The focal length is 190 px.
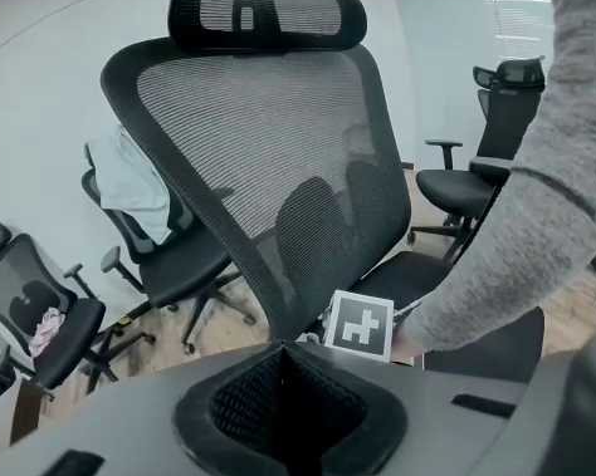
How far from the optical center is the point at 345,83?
0.31m

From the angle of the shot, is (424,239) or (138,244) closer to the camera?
(138,244)

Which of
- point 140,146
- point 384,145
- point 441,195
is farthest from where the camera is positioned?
point 441,195

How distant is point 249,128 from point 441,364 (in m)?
0.49

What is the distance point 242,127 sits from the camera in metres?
0.22

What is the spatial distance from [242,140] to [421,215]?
1616 mm

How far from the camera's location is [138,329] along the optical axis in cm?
97.0

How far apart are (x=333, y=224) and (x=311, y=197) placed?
6.4 centimetres

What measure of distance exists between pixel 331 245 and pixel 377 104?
0.33 metres

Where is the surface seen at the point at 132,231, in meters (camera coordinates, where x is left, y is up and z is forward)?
(0.848, 0.045, 0.776)

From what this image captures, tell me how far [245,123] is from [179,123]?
0.08 metres

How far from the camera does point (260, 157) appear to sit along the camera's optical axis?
0.24 m

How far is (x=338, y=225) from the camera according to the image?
32.6cm

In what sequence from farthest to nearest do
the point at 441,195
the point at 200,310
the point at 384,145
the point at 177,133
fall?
the point at 200,310 → the point at 441,195 → the point at 384,145 → the point at 177,133

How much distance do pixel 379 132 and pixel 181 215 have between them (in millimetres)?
1006

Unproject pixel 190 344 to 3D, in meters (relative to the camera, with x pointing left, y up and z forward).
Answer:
(0.556, -0.558, 0.811)

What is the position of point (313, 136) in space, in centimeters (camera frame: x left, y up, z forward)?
(-2.6, 16.1, 28.3)

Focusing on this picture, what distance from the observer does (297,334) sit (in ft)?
1.02

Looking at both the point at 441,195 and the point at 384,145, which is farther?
the point at 441,195

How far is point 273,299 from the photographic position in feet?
0.82

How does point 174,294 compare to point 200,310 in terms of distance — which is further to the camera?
point 200,310

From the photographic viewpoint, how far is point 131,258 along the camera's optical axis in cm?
77.8

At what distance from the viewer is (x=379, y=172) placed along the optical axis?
1.221 ft
